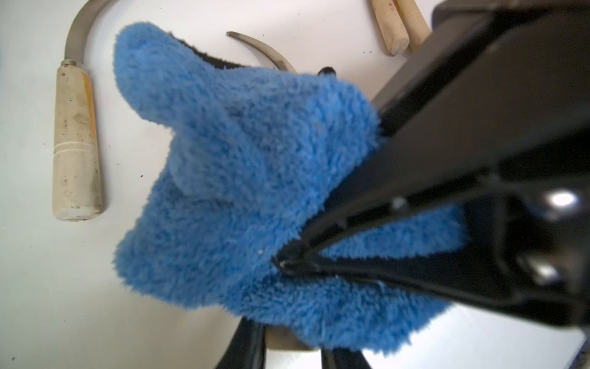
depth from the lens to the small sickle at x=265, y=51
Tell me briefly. 22.8 cm or so.
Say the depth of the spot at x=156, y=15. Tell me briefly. Somewhere near 22.7 cm.
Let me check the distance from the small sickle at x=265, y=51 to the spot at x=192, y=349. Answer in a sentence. It comes to 25.9 cm.
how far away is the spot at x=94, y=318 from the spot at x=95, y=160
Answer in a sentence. My estimate is 10.5 cm.
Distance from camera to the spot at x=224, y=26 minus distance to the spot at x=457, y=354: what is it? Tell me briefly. 7.7 cm.
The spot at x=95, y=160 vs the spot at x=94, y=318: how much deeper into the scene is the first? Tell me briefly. Around 2.5 cm, I think.
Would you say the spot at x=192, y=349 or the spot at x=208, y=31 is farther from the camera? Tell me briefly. the spot at x=208, y=31
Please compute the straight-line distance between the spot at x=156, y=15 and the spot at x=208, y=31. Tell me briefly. 5.9 cm or so.
